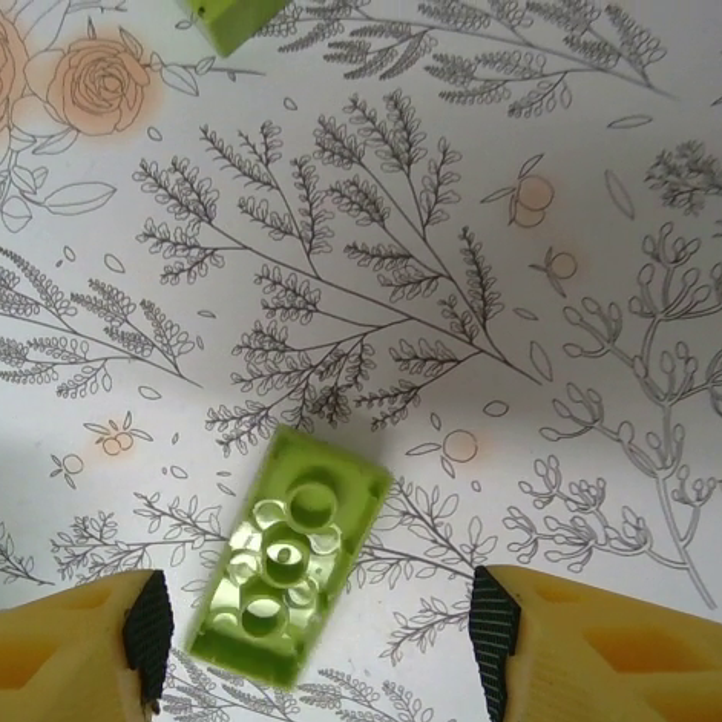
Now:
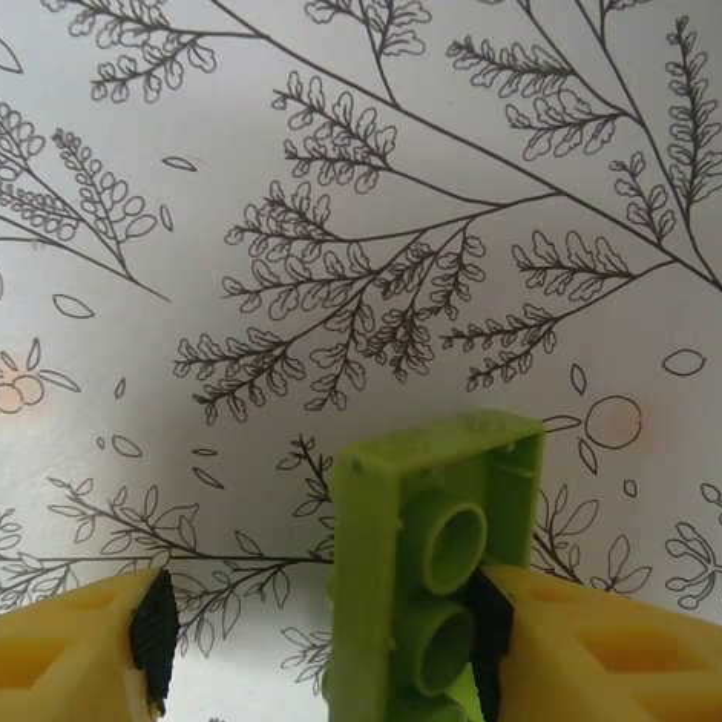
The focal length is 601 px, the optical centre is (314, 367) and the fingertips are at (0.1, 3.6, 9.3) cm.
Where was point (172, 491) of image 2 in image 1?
[205, 498]
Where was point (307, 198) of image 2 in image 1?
[275, 328]
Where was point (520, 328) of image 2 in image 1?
[398, 393]
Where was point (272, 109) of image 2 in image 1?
[254, 284]
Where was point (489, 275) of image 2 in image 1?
[378, 364]
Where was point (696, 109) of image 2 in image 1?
[480, 271]
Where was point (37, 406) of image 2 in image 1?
[128, 450]
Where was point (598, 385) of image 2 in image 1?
[448, 424]
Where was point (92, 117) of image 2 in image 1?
[161, 292]
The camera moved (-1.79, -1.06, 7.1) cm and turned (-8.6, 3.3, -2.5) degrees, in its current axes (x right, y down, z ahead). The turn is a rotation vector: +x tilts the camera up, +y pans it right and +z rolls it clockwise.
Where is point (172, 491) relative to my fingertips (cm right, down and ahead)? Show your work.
Match in image 1: (205, 498)
Lens distortion: small
With the camera's turn undone = (205, 498) rotated by (8.6, -3.3, 2.5) degrees = (168, 401)
Parallax in y = 401 - 491 = -90 px
Pixels from centre = 401 - 367 = 34 px
Depth = (focal length × move down - pixels from centre × move ahead) / parallax = (601 × (-1.06) - 34 × 7.1) / (-90) = (-637.06 - 241.4) / (-90) = -878.46 / (-90) = 9.8 cm
Right of the camera = (x - centre x) × depth / focal length = (172 - 314) × 9.8 / 601 = -2.3 cm
Down from the camera = (y - centre y) × depth / focal length = (491 - 367) × 9.8 / 601 = 2.0 cm
From the fingertips = (right, down, depth) - fingertips = (-2.3, 2.0, 9.8) - (0.1, 3.6, 9.3) = (-2.4, -1.6, 0.5) cm
Between the fingers? maybe
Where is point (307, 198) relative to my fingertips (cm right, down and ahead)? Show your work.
Match in image 1: (275, 328)
Lens distortion: small
With the camera's turn undone = (275, 328) rotated by (8.6, -3.3, 2.5) degrees = (243, 233)
Parallax in x = 243 - 307 = -64 px
Pixels from centre = 243 - 314 = -71 px
Depth = (focal length × move right - pixels from centre × move ahead) / parallax = (601 × (-1.79) - (-71) × 7.1) / (-64) = (-1075.79 - (-504.1)) / (-64) = -571.69 / (-64) = 8.9 cm
Right of the camera = (x - centre x) × depth / focal length = (307 - 314) × 8.9 / 601 = -0.1 cm
Down from the camera = (y - centre y) × depth / focal length = (198 - 367) × 8.9 / 601 = -2.5 cm
From the fingertips = (right, down, depth) - fingertips = (-0.1, -2.5, 8.9) - (0.1, 3.6, 9.3) = (-0.2, -6.1, -0.4) cm
Between the fingers? no
